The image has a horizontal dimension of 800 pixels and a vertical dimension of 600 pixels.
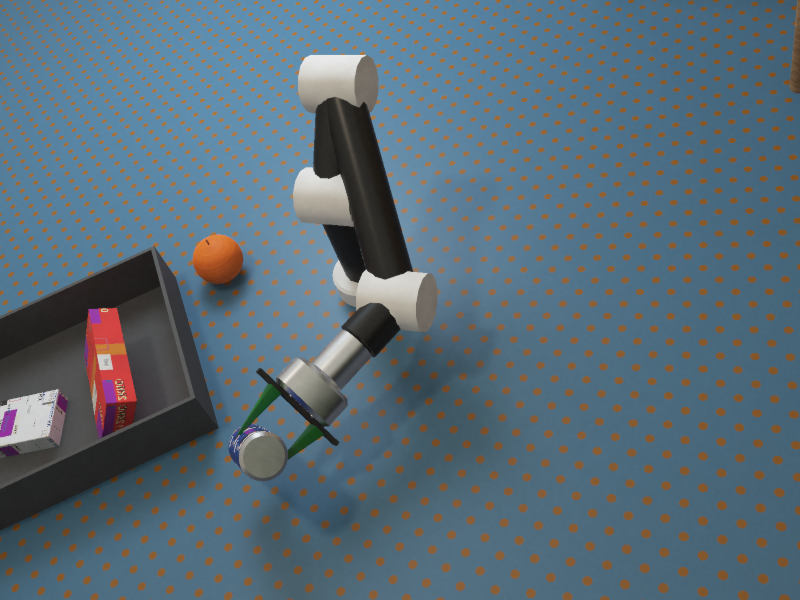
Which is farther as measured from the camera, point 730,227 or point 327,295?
point 327,295

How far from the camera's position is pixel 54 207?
62.94 inches

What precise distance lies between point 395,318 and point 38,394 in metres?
0.55

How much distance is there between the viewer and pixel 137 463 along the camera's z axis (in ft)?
3.97

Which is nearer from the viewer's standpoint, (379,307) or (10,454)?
(379,307)

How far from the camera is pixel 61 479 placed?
1179 mm

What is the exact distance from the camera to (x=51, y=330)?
54.83 inches

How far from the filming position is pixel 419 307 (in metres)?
1.08

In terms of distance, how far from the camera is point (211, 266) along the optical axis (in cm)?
133.3

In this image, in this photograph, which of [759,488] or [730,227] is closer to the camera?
[759,488]

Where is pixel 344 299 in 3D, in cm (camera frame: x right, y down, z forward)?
(-7.7, -0.1, 128.7)

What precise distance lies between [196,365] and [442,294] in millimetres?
348

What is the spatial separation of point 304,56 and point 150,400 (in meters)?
0.73

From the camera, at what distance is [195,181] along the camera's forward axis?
1.55m

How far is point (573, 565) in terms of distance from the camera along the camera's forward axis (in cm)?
98.9

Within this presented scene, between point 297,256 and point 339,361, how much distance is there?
1.137ft

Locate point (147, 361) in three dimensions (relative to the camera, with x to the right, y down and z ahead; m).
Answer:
(-0.359, 0.087, 1.319)
